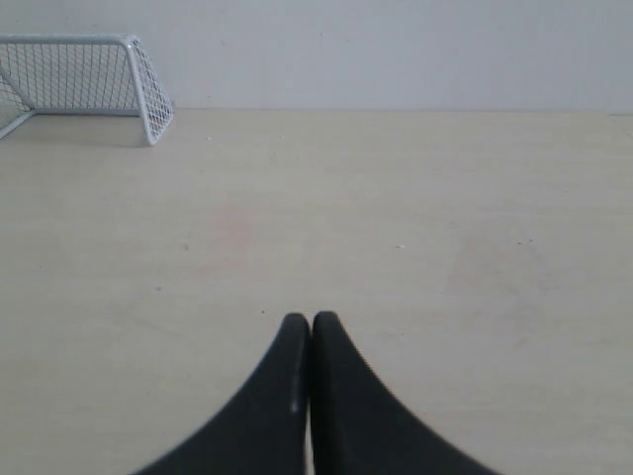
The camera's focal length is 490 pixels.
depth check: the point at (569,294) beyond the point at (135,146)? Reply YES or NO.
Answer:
NO
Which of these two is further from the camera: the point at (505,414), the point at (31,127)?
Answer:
The point at (31,127)
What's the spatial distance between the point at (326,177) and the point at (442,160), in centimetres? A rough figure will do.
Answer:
14 centimetres
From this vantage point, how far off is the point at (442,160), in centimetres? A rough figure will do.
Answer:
56 centimetres
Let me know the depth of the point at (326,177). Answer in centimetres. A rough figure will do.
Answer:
53 centimetres
